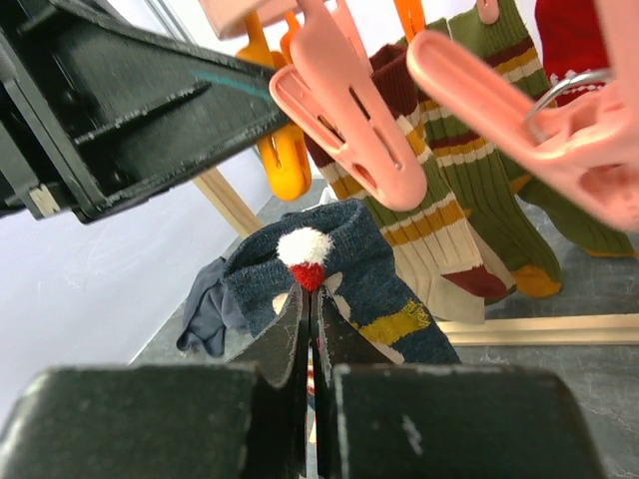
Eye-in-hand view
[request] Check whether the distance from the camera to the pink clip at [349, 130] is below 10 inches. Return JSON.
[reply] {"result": true}
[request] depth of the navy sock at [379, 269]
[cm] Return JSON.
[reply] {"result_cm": 15.9}
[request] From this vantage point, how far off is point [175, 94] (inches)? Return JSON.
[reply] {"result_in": 5.3}
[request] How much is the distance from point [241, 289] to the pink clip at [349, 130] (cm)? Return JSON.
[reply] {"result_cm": 7.5}
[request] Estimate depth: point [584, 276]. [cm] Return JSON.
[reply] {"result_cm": 43.8}
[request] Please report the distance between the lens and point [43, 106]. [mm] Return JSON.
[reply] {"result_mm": 124}
